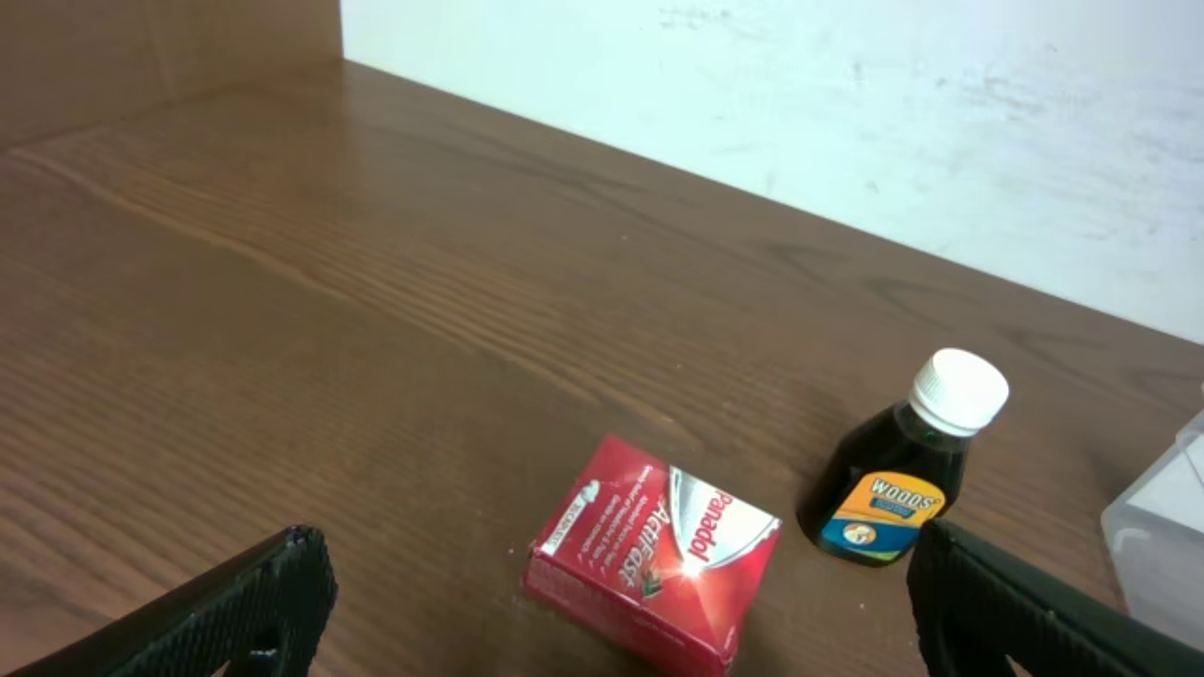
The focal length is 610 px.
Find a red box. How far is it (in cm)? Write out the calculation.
Pixel: (653, 546)
Edge pixels: (559, 511), (746, 608)
Apparent size = sqrt((746 - 559)^2 + (608 - 511)^2) = 211 px
True size: about 8.1 cm
Distance = focal length * true size / apparent size = 610 * 8.1 / 211 = 23.4 cm
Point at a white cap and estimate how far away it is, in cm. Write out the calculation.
Pixel: (960, 392)
Edge pixels: (933, 426), (982, 360)
Apparent size = sqrt((982 - 933)^2 + (426 - 360)^2) = 82 px
True size: about 3.4 cm
Distance = focal length * true size / apparent size = 610 * 3.4 / 82 = 25.3 cm
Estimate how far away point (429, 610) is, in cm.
24.0
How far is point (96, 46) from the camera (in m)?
0.461
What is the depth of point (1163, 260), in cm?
51.1
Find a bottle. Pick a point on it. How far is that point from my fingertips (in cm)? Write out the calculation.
Where the fingertips would meet: pixel (600, 556), depth: about 9.5 cm
Bottle: pixel (888, 486), depth: about 26.0 cm
Ahead = object depth - fingertip depth = 26.0 - 9.5 = 16.5 cm
Right of the fingertips: about 12.1 cm
Down from the fingertips: about 2.9 cm
Total distance = sqrt(ahead^2 + right^2 + down^2) = sqrt(16.5^2 + 12.1^2 + 2.9^2) = 20.7 cm
